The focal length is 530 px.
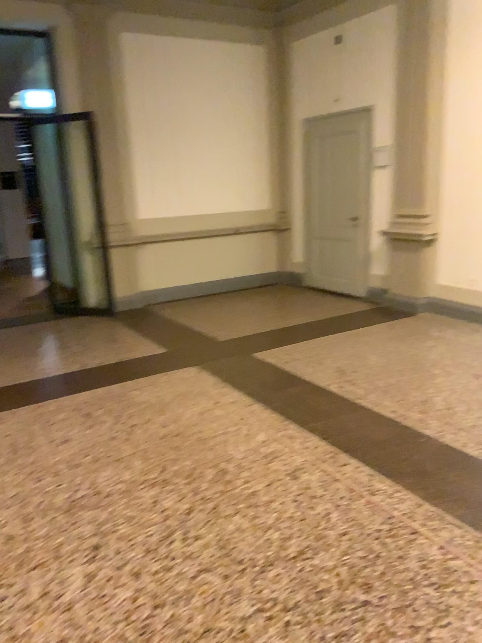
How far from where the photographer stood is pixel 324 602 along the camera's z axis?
1.92 metres

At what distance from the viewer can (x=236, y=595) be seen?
1970mm

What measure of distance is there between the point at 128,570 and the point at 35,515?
64 cm

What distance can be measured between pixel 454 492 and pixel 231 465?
1115 mm

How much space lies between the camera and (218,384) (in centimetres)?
399

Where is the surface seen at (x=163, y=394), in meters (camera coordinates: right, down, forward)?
(-0.55, 0.58, 3.85)

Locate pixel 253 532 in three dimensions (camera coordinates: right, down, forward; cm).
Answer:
(6, 94, 231)

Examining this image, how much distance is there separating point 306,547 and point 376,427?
1.19 m

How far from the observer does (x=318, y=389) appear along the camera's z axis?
12.6 ft

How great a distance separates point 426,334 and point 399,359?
739 millimetres

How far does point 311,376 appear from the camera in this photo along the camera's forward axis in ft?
13.4

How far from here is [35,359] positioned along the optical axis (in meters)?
4.69

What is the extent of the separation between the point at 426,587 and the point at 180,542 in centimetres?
99

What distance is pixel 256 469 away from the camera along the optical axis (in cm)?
281

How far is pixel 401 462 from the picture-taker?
2809mm

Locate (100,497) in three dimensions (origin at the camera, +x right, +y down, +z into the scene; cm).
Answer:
(-68, 89, 262)

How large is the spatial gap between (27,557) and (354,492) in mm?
1479

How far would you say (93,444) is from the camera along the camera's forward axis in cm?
316
